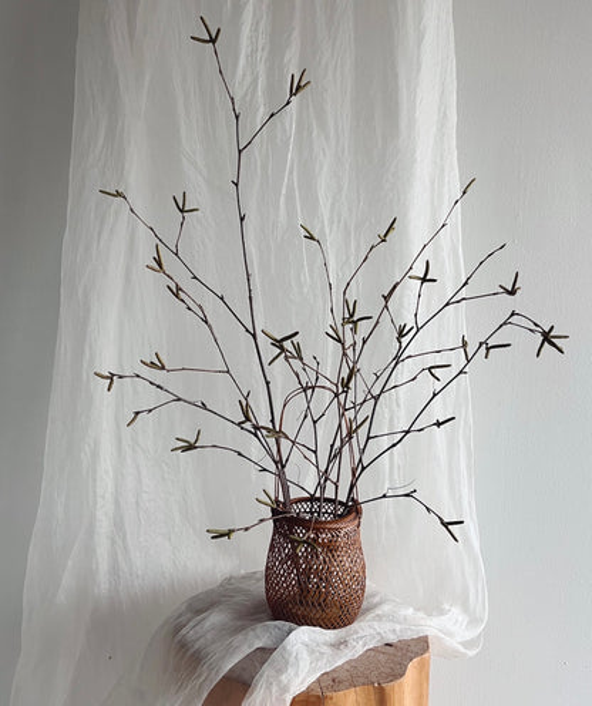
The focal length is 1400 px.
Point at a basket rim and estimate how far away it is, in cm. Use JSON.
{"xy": [320, 523], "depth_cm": 210.7}
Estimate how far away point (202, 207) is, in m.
2.339
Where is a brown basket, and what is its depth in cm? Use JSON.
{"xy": [316, 567], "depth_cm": 210.9}
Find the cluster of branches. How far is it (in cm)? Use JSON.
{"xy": [318, 386], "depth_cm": 215.6}
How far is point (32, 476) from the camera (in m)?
2.544
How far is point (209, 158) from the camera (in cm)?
233.0
